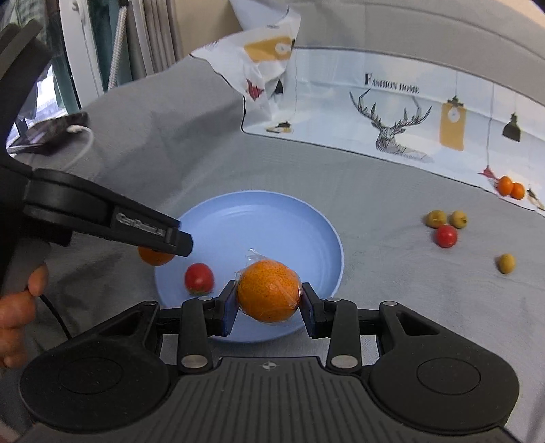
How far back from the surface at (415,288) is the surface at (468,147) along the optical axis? about 17.8 centimeters
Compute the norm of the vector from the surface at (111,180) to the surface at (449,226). about 42.4 centimeters
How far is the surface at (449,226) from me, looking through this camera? about 27.4 centimeters
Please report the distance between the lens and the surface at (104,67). about 62.3 centimeters
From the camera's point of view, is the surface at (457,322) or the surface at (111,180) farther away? the surface at (111,180)
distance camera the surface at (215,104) about 38.7 centimeters
